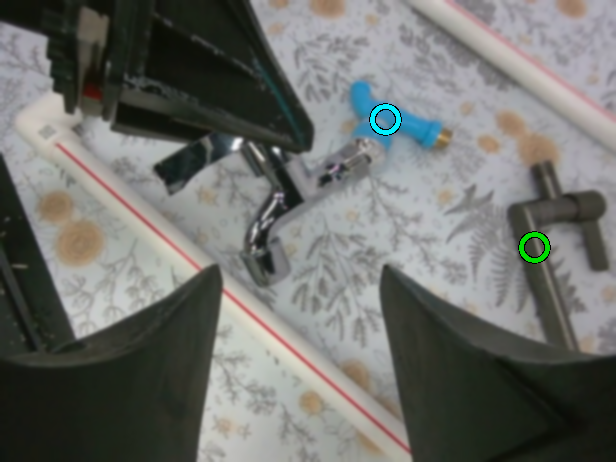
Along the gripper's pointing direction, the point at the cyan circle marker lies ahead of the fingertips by 226 mm.
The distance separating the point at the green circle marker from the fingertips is 277 mm.
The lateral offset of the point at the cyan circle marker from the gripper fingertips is 80 mm right.
